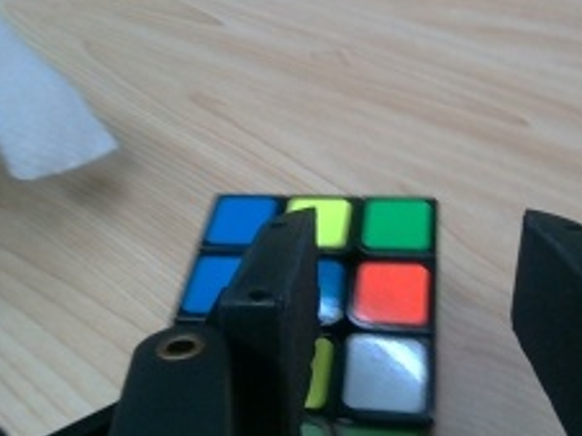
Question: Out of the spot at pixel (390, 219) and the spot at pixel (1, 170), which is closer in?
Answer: spot at pixel (390, 219)

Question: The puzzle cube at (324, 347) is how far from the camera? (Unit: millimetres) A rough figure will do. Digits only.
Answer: 91

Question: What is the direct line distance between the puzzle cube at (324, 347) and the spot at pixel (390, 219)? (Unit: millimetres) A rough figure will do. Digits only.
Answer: 31

